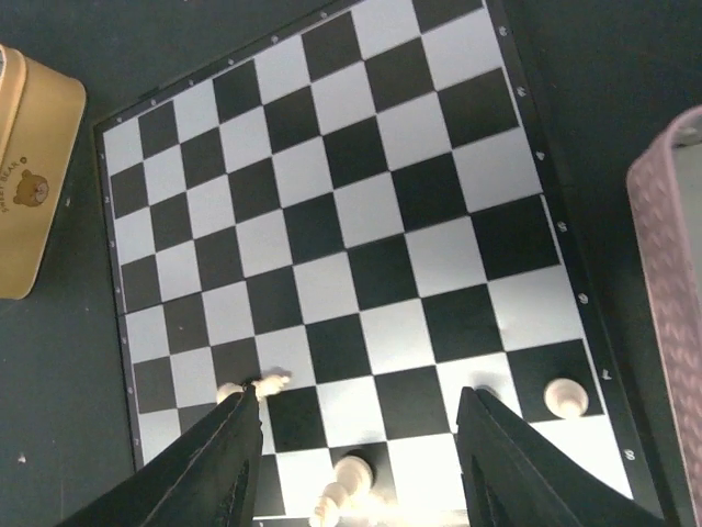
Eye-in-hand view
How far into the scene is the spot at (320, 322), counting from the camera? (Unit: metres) Around 0.222 metres.
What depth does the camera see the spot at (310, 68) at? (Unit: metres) Roughly 0.236 metres.
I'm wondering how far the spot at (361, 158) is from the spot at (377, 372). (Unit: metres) I'd say 0.108 metres.
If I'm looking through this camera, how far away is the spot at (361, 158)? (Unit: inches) It's 8.7 inches away.
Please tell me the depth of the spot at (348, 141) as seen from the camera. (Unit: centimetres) The depth is 22.4 centimetres.
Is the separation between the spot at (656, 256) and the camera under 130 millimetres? no
